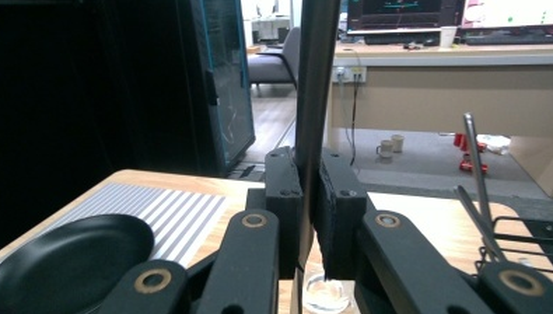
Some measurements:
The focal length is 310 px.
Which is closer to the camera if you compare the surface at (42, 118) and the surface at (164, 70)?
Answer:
The surface at (42, 118)
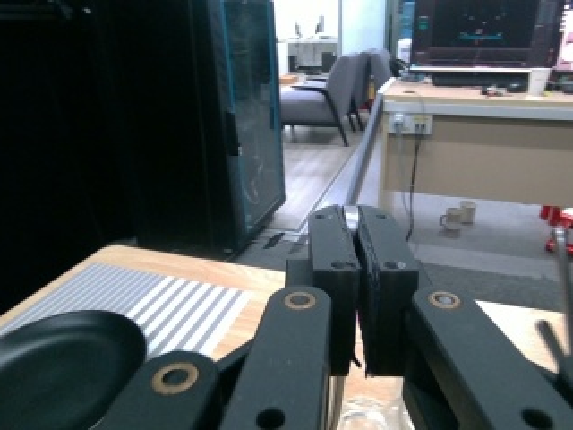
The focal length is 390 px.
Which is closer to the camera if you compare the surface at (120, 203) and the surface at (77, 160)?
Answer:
The surface at (77, 160)
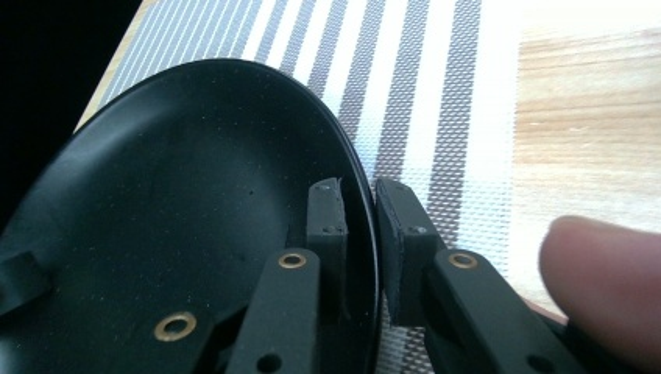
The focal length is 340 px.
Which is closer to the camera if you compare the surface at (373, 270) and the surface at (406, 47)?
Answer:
The surface at (373, 270)
